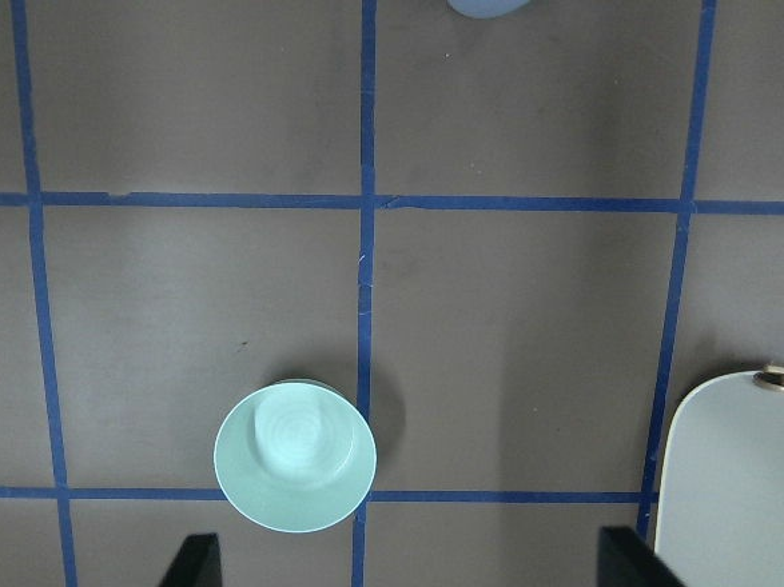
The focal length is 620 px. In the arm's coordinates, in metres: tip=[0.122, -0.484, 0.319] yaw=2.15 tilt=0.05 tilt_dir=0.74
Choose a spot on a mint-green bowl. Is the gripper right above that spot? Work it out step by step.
Mint-green bowl: at (295, 454)
Going straight down, the gripper lands at: (372, 327)
Gap right in the picture ~ -0.063 m
Gap up in the picture ~ -0.103 m
Picture right, in the arm's axes = (cos(yaw), sin(yaw)) = (cos(2.15), sin(2.15)) = (-0.547, 0.837)
Picture up, in the arm's axes = (-sin(yaw), cos(yaw)) = (-0.837, -0.547)
Move = gap right * picture right + gap up * picture up = -0.063 * (-0.547, 0.837) + (-0.103) * (-0.837, -0.547) = (0.121, 0.004) m
Target = tip + move = (0.122, -0.484) + (0.121, 0.004) = (0.243, -0.480) m
Length of the move = sqrt(0.121**2 + 0.004**2) = 0.121 m
Lined up (within 0.02 m)? 0.121 >= 0.02, so no
